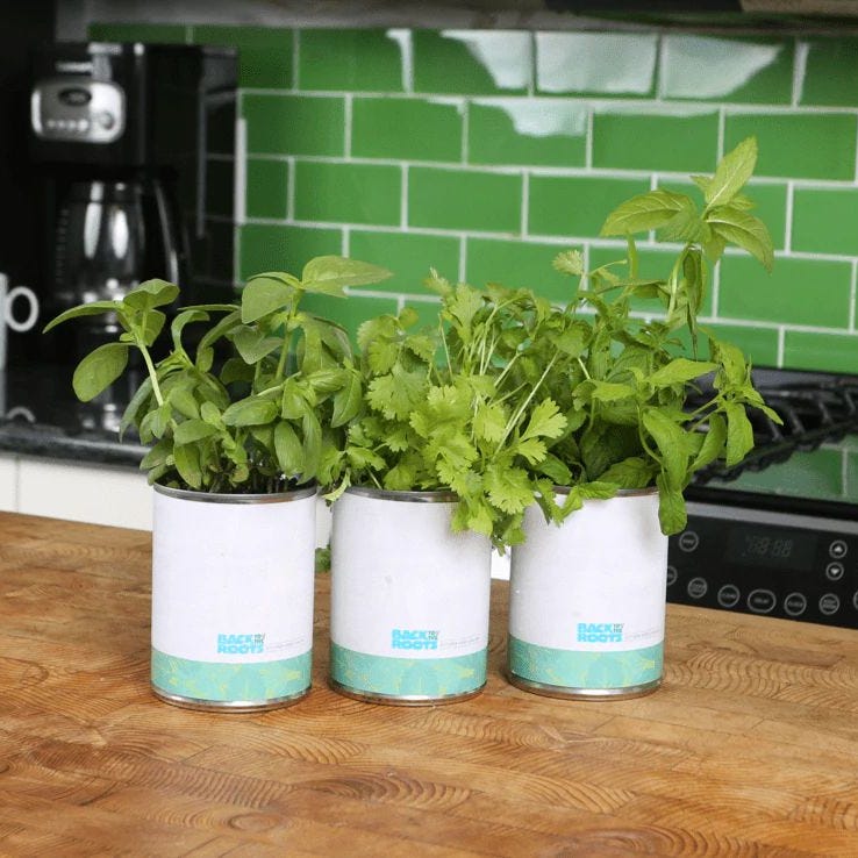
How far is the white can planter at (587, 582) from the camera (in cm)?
188.7
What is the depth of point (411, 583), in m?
1.87
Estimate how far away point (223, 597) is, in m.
1.85
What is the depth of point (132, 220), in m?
3.08
